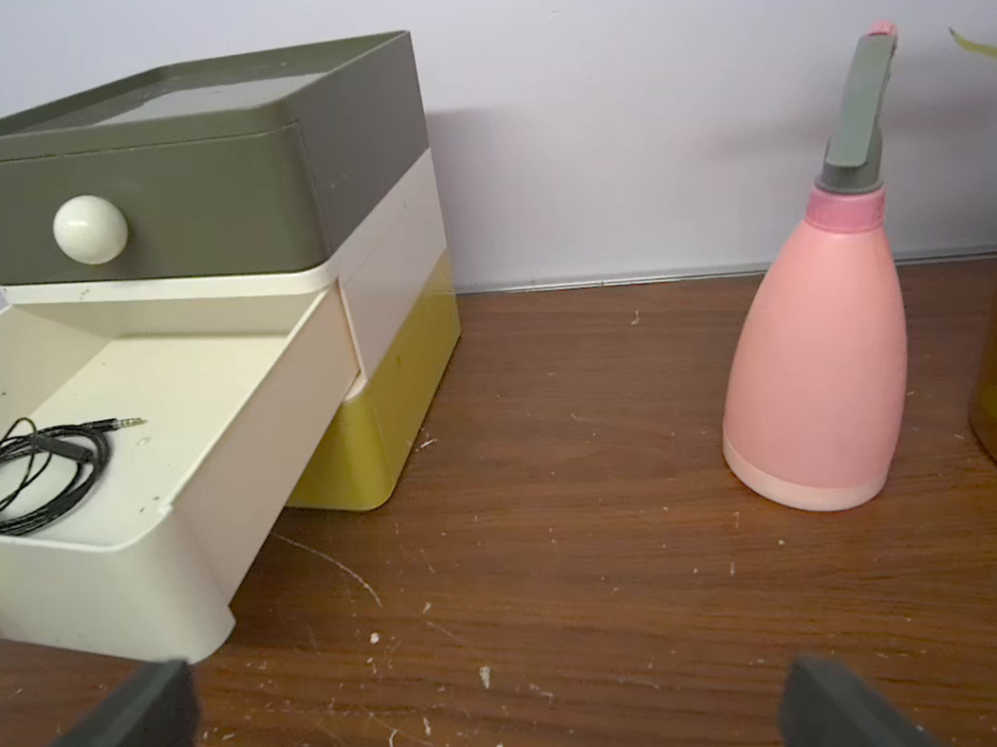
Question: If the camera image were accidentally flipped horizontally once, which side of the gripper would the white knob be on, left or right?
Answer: Right.

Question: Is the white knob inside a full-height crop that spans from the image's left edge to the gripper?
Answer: Yes.

